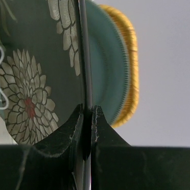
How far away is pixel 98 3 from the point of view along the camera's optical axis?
372 millimetres

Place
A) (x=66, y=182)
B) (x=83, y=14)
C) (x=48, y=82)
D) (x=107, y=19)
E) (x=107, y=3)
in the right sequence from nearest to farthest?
(x=66, y=182) < (x=83, y=14) < (x=48, y=82) < (x=107, y=19) < (x=107, y=3)

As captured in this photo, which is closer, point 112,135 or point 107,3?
point 112,135

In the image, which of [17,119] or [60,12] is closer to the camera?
[60,12]

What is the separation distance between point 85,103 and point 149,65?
243 mm

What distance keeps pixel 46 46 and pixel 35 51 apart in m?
0.020

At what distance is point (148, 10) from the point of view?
1.079 ft

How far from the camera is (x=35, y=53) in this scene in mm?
183

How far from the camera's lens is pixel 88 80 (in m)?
0.131

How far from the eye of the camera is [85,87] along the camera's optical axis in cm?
13.2

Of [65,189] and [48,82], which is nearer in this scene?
[65,189]

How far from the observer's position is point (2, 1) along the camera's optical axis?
19.4 centimetres

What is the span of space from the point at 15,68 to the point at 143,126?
0.253m

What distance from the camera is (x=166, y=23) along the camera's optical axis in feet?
1.048

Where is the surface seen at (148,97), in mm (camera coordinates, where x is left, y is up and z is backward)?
(-97, -4, -360)

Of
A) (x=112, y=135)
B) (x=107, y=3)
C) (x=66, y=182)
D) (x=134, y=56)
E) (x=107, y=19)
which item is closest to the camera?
(x=66, y=182)

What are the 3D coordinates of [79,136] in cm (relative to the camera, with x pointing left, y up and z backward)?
(0.7, -1.8, -9.1)

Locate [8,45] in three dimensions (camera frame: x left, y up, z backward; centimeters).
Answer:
(9.4, 5.3, -21.5)

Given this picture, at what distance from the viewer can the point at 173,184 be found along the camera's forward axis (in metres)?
0.030

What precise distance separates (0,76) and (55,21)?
0.424 feet

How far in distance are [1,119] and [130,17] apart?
284 millimetres

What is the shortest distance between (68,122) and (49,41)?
0.283ft

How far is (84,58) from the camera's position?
129 mm
